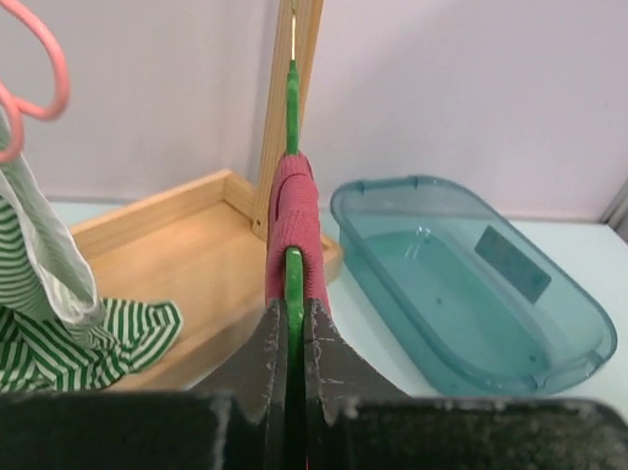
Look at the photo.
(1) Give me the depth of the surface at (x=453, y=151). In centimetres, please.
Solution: around 77.8 cm
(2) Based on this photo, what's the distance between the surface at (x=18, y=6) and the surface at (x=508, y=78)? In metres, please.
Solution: around 0.701 m
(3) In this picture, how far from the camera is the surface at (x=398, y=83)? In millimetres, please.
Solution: around 685 mm
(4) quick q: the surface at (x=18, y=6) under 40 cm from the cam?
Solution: yes
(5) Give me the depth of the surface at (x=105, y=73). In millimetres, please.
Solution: around 606 mm
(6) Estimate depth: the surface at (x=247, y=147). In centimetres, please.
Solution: around 71.0 cm
